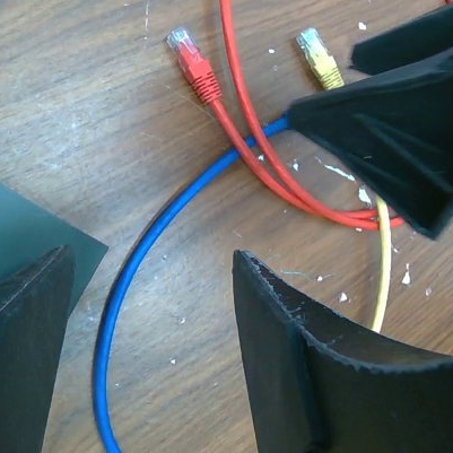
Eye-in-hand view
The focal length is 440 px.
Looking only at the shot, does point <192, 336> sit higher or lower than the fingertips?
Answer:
Point <192, 336> is lower in the shot.
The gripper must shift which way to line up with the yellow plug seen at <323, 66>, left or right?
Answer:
Relative to my fingers, the yellow plug seen at <323, 66> is on my right.
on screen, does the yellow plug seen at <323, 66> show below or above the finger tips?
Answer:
The yellow plug seen at <323, 66> appears above the finger tips in the picture.
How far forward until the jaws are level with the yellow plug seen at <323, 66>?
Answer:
The fingertips would draw level with the yellow plug seen at <323, 66> after a forward move of 6.2 in.
